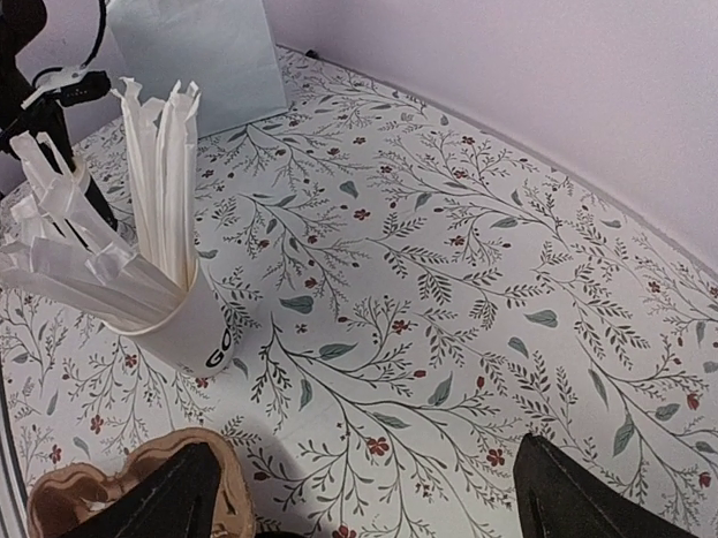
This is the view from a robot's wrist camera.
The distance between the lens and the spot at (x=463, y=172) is 45.4 centimeters.
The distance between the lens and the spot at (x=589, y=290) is 33.8 centimeters.
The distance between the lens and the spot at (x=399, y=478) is 26.1 centimeters.
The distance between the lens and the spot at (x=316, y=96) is 60.5 centimeters.
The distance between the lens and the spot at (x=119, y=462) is 27.5 centimeters.
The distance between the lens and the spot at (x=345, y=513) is 24.8 centimeters.
